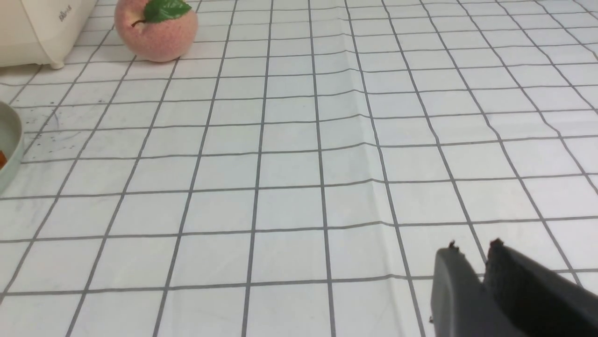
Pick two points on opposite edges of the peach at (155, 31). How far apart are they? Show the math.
True size ~ 7.5 cm
Endpoints: (117, 31), (196, 31)
Apparent size = 196 - 117 = 79 px
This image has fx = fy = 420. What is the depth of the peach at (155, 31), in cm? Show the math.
Depth = focal length * true size / apparent size = 420 * 7.5 / 79 = 39.9 cm
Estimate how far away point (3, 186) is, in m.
0.316
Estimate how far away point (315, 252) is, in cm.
27.1
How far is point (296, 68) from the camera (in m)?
0.435
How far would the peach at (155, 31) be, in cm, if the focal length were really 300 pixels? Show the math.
Depth = focal length * true size / apparent size = 300 * 7.5 / 79 = 28.5 cm
